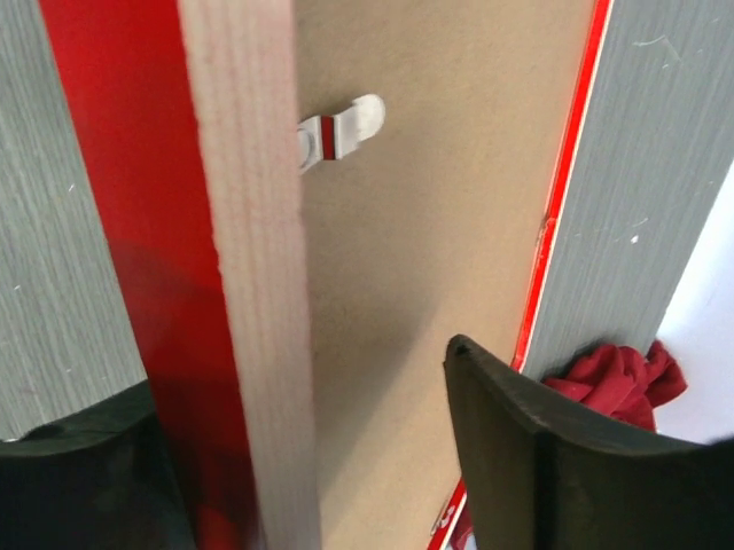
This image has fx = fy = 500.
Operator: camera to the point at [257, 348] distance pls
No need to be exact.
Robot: Maybe 7 centimeters.
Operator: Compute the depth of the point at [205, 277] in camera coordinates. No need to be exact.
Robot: Somewhere near 6 centimeters.
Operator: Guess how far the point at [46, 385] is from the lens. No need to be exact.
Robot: About 26 centimeters from the camera.
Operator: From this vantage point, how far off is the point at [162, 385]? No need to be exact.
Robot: Somewhere near 8 centimeters.
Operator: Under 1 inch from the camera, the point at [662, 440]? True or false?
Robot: false
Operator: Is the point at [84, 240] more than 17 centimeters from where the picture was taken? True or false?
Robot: true
